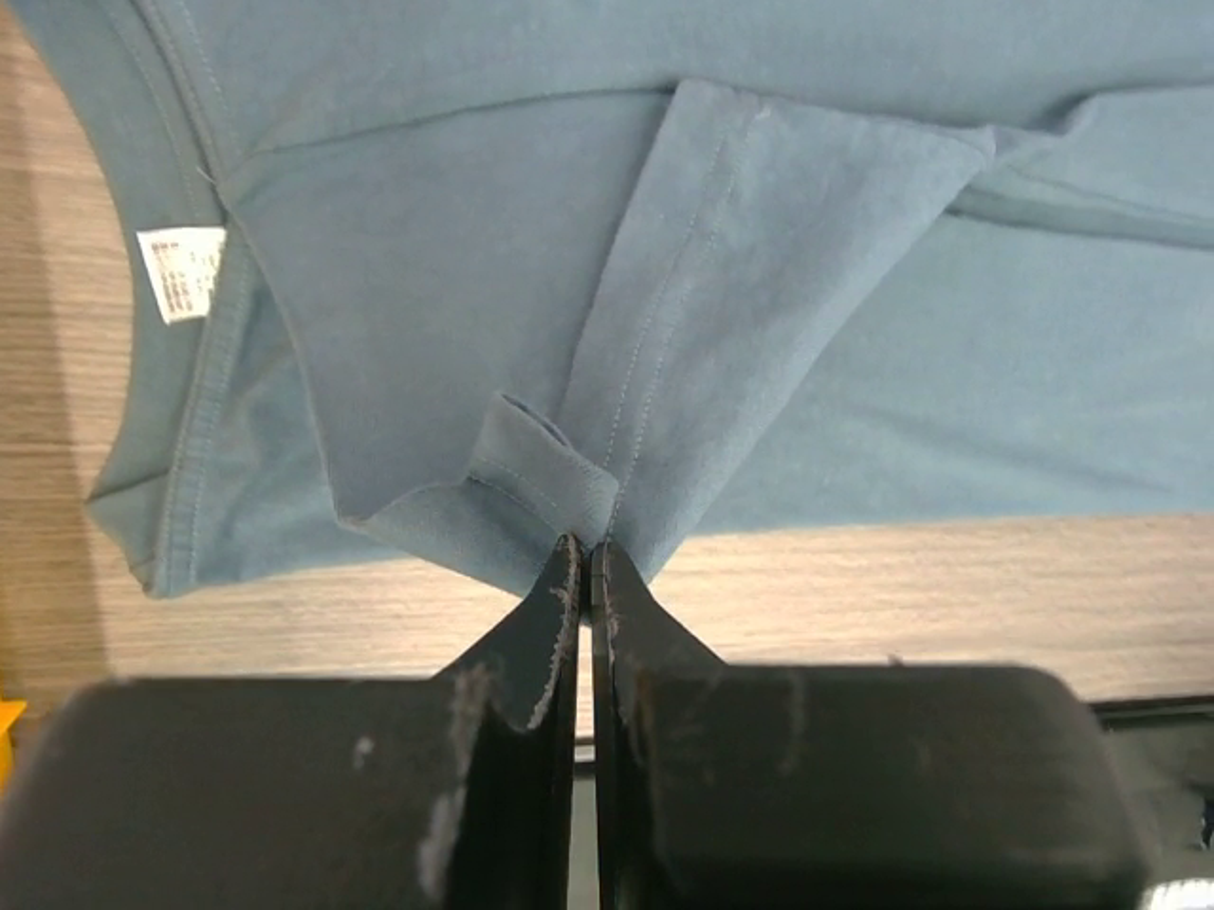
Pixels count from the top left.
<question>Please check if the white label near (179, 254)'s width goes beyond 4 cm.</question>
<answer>No</answer>
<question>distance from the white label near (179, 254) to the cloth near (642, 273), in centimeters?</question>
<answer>Approx. 14.2 cm</answer>
